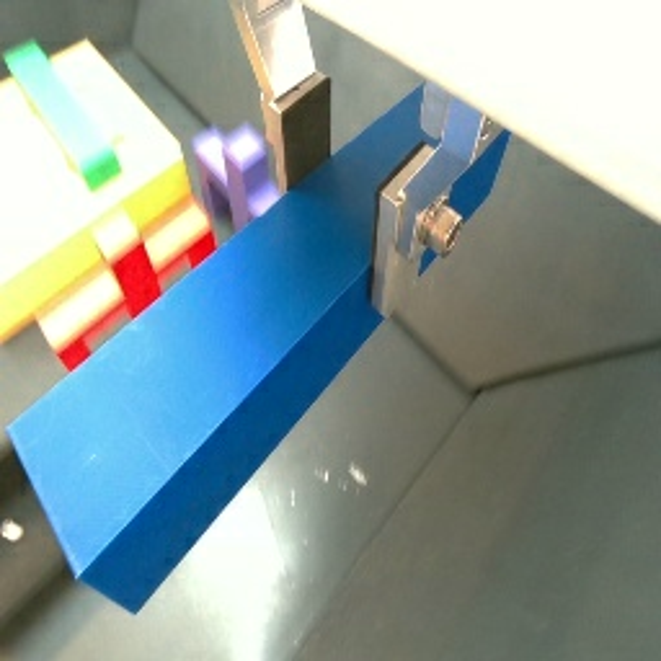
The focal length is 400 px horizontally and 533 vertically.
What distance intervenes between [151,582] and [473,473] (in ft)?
0.874

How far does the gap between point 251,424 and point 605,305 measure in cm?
32.0

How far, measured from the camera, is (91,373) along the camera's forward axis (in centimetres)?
10.7

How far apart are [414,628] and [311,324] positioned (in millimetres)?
207

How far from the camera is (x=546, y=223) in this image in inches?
13.13

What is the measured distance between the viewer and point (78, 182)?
1.376 feet

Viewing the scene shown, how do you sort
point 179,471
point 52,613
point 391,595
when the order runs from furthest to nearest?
point 52,613
point 391,595
point 179,471

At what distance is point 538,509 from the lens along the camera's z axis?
0.860ft

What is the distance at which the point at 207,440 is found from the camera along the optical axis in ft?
0.320

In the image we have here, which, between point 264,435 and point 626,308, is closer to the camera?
point 264,435

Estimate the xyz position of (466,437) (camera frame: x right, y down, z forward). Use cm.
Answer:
(12.3, 6.9, 34.5)

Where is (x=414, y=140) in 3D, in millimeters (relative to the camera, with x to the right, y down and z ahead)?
(35, -55, 156)

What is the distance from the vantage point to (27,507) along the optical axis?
0.326 metres

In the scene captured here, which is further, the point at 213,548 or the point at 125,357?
the point at 213,548

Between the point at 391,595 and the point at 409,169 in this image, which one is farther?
the point at 391,595

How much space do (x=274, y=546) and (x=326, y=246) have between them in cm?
24.9

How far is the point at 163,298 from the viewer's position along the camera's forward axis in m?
0.119

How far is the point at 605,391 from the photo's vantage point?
300 mm

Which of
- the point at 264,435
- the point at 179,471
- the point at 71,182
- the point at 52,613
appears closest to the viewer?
the point at 179,471

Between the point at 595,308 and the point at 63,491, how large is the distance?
0.361 metres

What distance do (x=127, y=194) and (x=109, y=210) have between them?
0.022 meters

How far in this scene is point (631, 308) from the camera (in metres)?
0.307

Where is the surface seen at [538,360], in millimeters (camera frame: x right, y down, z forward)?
(186, 20, 346)
